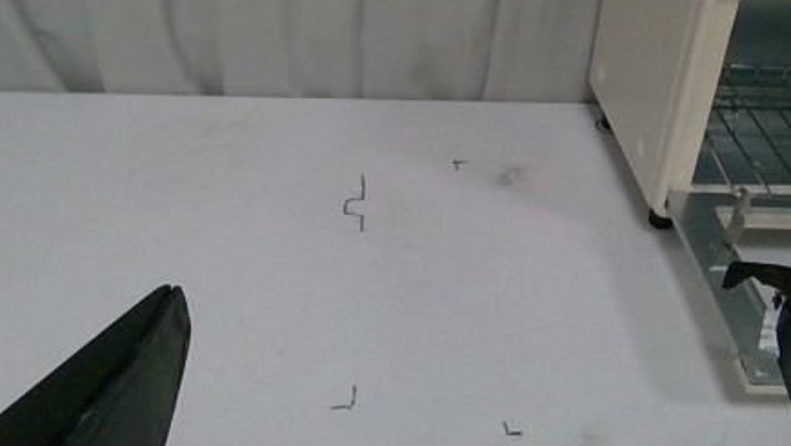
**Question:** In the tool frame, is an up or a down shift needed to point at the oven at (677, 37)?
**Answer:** down

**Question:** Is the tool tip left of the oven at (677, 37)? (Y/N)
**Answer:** Y

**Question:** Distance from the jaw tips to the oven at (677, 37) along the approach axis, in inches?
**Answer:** approx. 13.2 inches

